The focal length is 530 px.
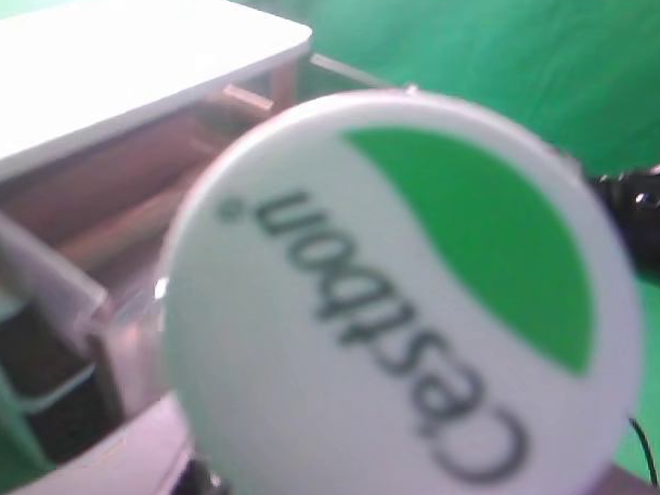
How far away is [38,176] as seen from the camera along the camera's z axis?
13.68 inches

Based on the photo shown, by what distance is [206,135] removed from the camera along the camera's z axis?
43.8cm

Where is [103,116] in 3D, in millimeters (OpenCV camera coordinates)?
(-152, -88, 359)

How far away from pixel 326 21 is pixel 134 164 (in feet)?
1.36

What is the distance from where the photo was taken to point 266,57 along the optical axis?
0.45 metres

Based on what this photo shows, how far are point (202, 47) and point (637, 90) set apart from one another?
431 mm

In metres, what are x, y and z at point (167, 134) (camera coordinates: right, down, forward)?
(-0.125, -0.087, 0.408)

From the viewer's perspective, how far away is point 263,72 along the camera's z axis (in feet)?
1.50

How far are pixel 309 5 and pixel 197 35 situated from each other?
275 mm

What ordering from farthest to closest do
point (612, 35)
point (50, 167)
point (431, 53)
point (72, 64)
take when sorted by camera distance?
point (431, 53), point (612, 35), point (72, 64), point (50, 167)

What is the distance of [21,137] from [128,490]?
11.84 inches

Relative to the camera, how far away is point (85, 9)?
0.53 metres

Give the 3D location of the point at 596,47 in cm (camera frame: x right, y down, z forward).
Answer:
(27.1, -20.4, 53.8)

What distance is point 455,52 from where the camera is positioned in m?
0.63

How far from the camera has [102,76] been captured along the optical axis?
1.327ft

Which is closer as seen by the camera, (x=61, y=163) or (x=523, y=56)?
(x=61, y=163)

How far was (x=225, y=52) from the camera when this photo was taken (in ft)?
1.49

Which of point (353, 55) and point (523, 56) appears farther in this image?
point (353, 55)

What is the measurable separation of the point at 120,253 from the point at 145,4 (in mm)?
294

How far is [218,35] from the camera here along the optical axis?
19.17 inches

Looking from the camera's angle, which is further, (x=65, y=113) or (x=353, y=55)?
(x=353, y=55)

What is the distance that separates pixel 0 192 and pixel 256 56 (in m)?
0.22

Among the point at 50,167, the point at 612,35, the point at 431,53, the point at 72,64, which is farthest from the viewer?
the point at 431,53
